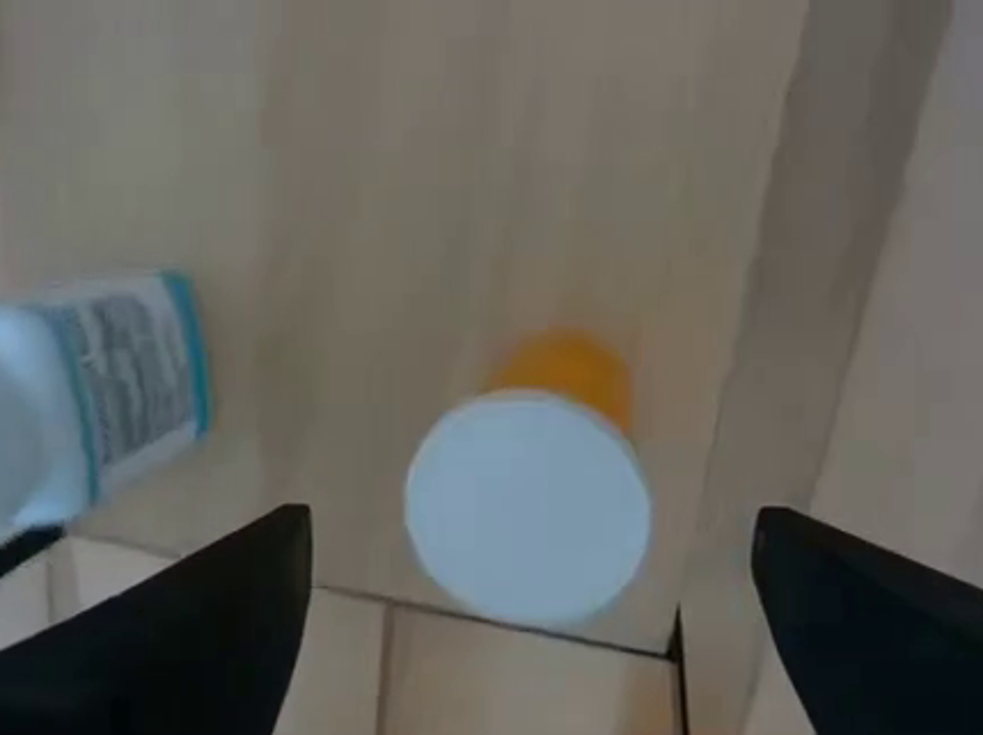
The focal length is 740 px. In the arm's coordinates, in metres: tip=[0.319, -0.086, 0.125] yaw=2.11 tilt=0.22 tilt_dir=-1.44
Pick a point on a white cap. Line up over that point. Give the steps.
White cap: pixel (528, 507)
Where the gripper would land: (569, 474)
Gap right in the image ~ -0.008 m
Gap up in the image ~ -0.007 m
Image right, in the arm's axes = (cos(yaw), sin(yaw)) = (cos(2.11), sin(2.11)) = (-0.513, 0.858)
Image up, in the arm's axes = (-sin(yaw), cos(yaw)) = (-0.858, -0.513)
Move = gap right * image right + gap up * image up = -0.008 * (-0.513, 0.858) + (-0.007) * (-0.858, -0.513) = (0.010, -0.003) m
Target = tip + move = (0.319, -0.086) + (0.010, -0.003) = (0.329, -0.089) m
Length of the move = sqrt(0.010**2 + (-0.003)**2) = 0.010 m
Lined up before the move (within 0.02 m)? 0.010 < 0.02, so yes
